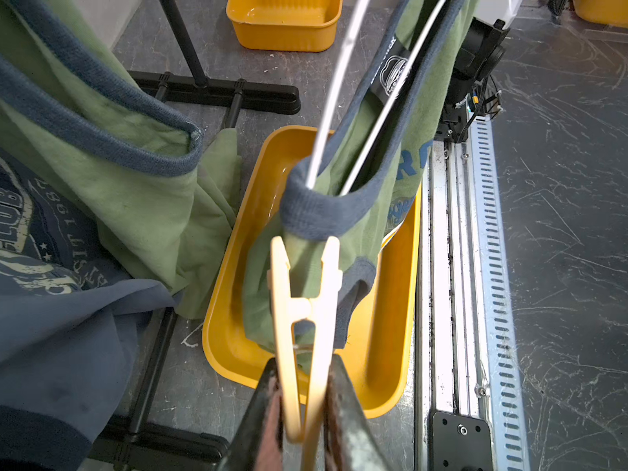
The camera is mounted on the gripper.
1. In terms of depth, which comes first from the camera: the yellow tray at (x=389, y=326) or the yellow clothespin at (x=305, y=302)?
The yellow clothespin, it seems.
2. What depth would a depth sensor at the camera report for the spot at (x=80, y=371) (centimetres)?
Maybe 16.0cm.
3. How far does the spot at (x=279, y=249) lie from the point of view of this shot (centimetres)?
8.7cm.
